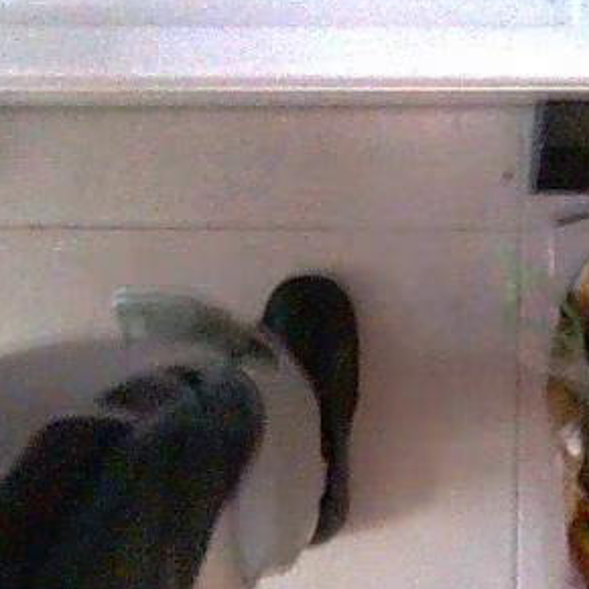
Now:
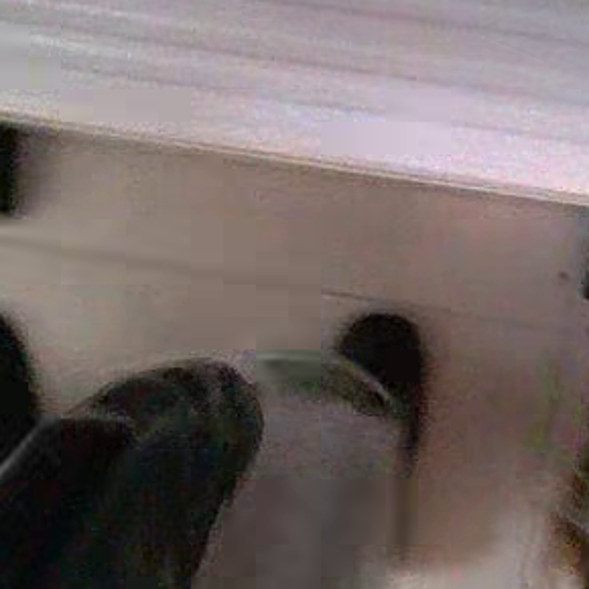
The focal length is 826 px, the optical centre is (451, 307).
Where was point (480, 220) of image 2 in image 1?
[417, 133]
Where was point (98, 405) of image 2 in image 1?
on the gripper
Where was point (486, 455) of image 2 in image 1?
[459, 368]
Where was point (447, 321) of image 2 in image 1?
[400, 241]
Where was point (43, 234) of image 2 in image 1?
out of view
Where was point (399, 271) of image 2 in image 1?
[344, 197]
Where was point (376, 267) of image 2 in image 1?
[321, 196]
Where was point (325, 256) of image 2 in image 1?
[268, 194]
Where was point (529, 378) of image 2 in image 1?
[490, 285]
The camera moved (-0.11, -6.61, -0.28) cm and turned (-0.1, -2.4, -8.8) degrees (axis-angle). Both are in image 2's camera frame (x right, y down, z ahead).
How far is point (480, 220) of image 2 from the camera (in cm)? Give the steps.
In image 1: (417, 133)
Lens distortion: small
With the camera's turn undone = (417, 133) rotated by (0.1, 2.4, 8.8) degrees = (479, 131)
Parallax in y = 131 - 220 = -89 px
Pixels from centre = 131 - 307 = -176 px
Depth = (focal length × move down - pixels from centre × move ahead) / parallax = (826 × (-6.61) - (-176) × (-0.28)) / (-89) = (-5459.86 - 49.28) / (-89) = -5509.14 / (-89) = 61.9 cm
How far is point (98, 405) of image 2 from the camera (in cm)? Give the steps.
In image 1: it moves with the camera, so can't triangulate
Estimated depth ≈ 7.9 cm
